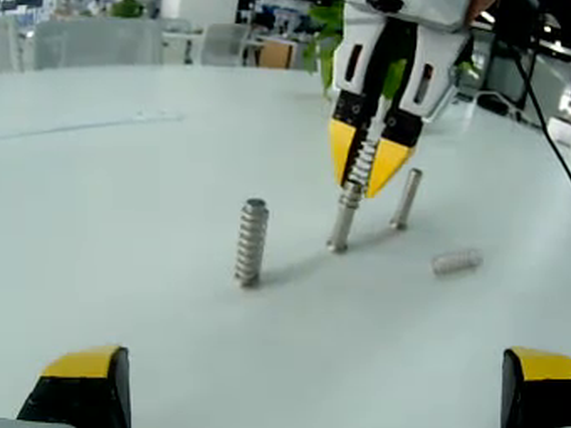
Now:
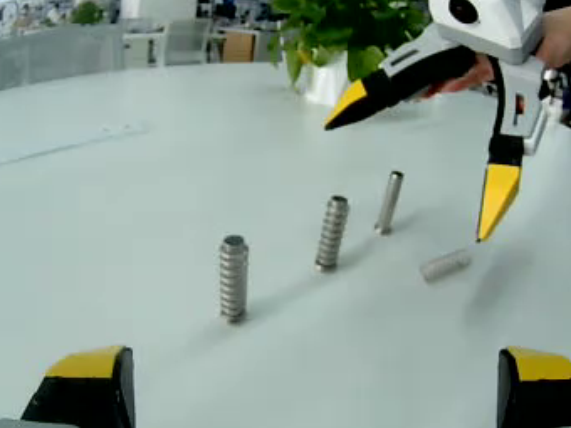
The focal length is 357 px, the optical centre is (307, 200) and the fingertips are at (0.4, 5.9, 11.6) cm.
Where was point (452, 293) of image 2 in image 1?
[460, 288]
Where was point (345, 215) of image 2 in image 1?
[358, 198]
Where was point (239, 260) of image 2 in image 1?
[259, 222]
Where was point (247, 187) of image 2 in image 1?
[271, 175]
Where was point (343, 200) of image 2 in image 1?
[358, 184]
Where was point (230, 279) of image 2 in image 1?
[249, 240]
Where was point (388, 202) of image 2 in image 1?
[405, 197]
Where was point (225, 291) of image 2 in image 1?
[242, 252]
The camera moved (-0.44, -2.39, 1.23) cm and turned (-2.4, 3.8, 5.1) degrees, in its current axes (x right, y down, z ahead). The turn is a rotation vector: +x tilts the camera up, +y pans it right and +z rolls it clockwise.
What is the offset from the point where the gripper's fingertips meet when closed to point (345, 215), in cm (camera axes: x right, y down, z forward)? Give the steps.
Same point in image 1: (358, 198)
Lens distortion: small
With the camera's turn undone = (358, 198) rotated by (2.4, -3.8, -5.1) degrees = (333, 180)
Parallax in y = 180 - 215 = -35 px
Pixels from centre = 180 - 200 = -20 px
Depth = (focal length × move down - pixels from centre × move ahead) / parallax = (357 × (-2.39) - (-20) × 1.23) / (-35) = (-853.23 - (-24.6)) / (-35) = -828.63 / (-35) = 23.7 cm
Right of the camera = (x - centre x) × depth / focal length = (345 - 307) × 23.7 / 357 = 2.5 cm
Down from the camera = (y - centre y) × depth / focal length = (215 - 200) × 23.7 / 357 = 1.0 cm
From the fingertips = (right, down, depth) - fingertips = (2.5, 1.0, 23.7) - (0.4, 5.9, 11.6) = (2.1, -4.9, 12.1) cm
Would closing now pinch that exact spot? no
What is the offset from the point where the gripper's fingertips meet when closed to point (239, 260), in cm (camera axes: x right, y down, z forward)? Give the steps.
Same point in image 1: (259, 222)
Lens distortion: small
With the camera's turn undone = (259, 222) rotated by (2.4, -3.8, -5.1) degrees = (236, 212)
Parallax in y = 212 - 260 = -48 px
Pixels from centre = 212 - 200 = 12 px
Depth = (focal length × move down - pixels from centre × move ahead) / parallax = (357 × (-2.39) - 12 × 1.23) / (-48) = (-853.23 - 14.76) / (-48) = -867.99 / (-48) = 18.1 cm
Right of the camera ≈ -3.6 cm
Down from the camera ≈ 3.2 cm
From the fingertips = (right, down, depth) - fingertips = (-3.6, 3.2, 18.1) - (0.4, 5.9, 11.6) = (-4.0, -2.7, 6.5) cm
Would closing now pinch that exact spot? no
